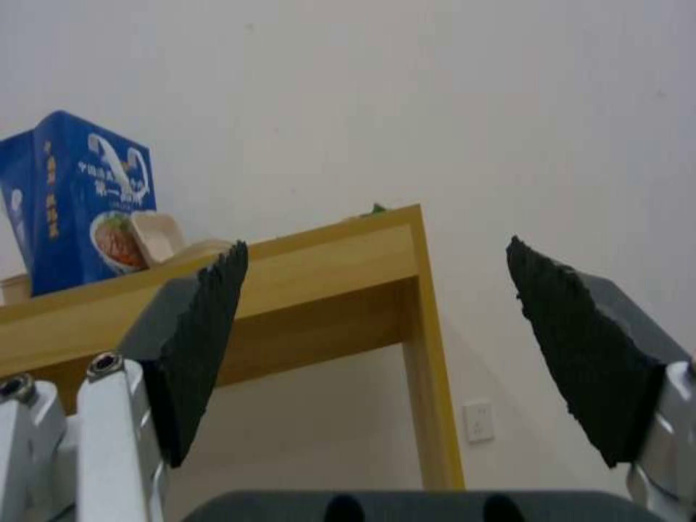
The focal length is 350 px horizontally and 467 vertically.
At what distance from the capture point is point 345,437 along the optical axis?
1.14 m

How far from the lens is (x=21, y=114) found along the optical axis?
1.19m

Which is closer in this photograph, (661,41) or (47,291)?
(47,291)

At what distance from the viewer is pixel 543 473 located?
1092mm

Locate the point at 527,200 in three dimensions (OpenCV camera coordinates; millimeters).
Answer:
(581, -153, 1149)

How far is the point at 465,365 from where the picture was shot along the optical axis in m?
1.12

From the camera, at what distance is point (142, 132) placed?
1180mm

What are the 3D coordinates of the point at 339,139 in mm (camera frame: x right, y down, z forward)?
(-32, -305, 1165)

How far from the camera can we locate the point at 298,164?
3.819 feet

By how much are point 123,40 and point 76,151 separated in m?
0.61

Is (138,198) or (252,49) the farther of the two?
(252,49)

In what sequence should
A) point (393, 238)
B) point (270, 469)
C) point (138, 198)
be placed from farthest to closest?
point (270, 469), point (138, 198), point (393, 238)

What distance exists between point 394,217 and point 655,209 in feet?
3.43

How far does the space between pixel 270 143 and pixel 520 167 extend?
82.5 centimetres

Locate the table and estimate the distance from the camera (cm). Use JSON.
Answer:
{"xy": [326, 269], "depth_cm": 67.0}

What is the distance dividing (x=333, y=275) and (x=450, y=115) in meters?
0.72

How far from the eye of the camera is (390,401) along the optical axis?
3.749 feet

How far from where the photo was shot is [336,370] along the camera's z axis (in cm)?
115.6

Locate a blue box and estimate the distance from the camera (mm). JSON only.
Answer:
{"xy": [75, 196], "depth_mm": 736}
